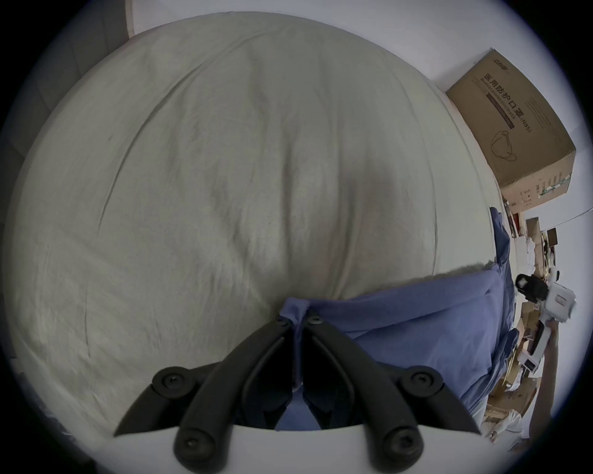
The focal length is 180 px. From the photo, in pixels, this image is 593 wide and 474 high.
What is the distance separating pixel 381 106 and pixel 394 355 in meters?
0.240

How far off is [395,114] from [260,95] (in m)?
0.144

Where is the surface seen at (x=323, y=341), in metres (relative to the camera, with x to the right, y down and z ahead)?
(0.012, 0.047, 0.071)

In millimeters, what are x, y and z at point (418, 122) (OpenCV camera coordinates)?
(155, -148, 158)

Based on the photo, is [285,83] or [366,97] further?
[366,97]

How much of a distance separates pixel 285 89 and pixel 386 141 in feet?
0.316

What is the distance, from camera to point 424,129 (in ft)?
0.516

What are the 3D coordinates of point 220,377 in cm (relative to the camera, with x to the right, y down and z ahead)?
(-2.8, 5.0, 4.6)

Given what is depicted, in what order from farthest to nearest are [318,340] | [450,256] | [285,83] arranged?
[450,256], [285,83], [318,340]

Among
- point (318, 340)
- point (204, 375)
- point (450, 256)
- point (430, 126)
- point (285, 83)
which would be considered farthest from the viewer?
point (430, 126)

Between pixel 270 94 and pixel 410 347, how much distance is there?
24.0 cm

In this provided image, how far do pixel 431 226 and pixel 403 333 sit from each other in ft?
0.318

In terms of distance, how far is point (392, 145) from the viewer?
12.8 cm

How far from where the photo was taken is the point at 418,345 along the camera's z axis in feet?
0.380

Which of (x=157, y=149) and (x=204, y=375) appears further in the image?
(x=157, y=149)

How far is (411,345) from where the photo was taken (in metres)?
0.116

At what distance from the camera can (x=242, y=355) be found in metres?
0.062

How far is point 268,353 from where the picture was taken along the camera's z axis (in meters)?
0.066

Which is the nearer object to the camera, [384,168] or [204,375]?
[204,375]

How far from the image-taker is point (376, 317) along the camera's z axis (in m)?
0.115

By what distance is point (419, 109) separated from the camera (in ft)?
0.584

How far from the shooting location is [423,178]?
0.130m

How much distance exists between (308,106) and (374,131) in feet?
0.200
